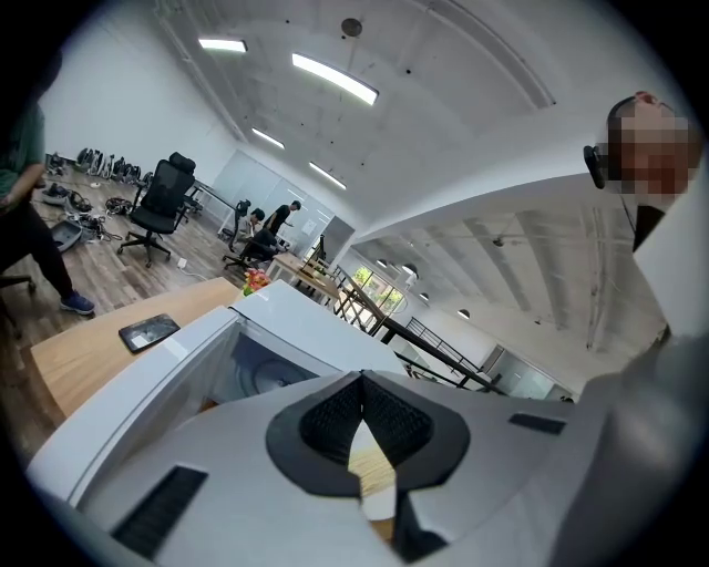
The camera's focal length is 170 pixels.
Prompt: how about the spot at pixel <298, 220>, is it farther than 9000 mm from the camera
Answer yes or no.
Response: No

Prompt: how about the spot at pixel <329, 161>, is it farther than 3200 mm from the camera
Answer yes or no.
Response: Yes

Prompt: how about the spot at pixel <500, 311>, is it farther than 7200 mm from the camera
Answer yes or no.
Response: No

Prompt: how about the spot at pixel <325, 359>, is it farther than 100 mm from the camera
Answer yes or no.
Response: Yes

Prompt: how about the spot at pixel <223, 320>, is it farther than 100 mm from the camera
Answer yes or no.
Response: Yes

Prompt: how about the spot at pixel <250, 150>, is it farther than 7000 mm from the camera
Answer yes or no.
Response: No

